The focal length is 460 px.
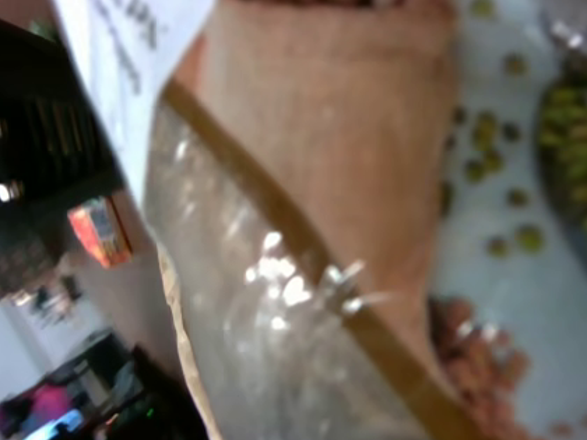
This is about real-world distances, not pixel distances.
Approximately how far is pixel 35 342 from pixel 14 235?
4.194 metres

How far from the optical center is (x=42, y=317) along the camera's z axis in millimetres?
3954

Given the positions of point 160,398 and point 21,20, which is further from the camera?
point 160,398

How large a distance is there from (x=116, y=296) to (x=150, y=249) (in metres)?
0.285

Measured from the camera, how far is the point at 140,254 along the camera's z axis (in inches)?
15.80

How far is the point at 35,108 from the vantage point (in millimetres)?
143

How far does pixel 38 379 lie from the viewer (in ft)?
11.857

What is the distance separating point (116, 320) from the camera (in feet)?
2.355

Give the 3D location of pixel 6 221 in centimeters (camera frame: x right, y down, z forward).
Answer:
(-8.9, 0.0, 14.9)

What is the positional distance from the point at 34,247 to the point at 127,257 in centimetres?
33.3

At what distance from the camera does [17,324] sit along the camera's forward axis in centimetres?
366.2

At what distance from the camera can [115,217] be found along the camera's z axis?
0.403 metres

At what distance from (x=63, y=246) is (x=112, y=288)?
14.4cm

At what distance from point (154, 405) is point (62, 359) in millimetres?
3787

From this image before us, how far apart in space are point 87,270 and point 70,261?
5.65 inches

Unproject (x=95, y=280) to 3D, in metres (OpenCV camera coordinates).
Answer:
(-0.301, 0.092, 0.719)

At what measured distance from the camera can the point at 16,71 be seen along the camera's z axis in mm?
136

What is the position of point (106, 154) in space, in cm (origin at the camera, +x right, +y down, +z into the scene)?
(-6.2, -2.2, 15.7)

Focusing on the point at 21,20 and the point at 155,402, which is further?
the point at 155,402

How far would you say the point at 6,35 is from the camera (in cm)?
14.5
